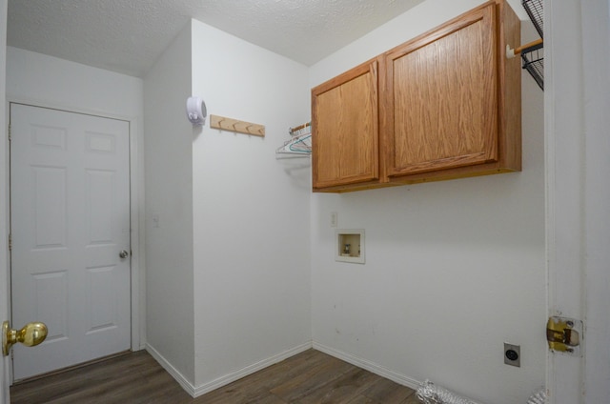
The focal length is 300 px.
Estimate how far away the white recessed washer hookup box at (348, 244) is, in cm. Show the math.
Edges: (350, 229), (350, 262)
True span ~ 27.8 cm
Span in the image = 262 - 229 = 33 px
Depth = focal length * true span / span in the image = 300 * 27.8 / 33 = 252.7 cm
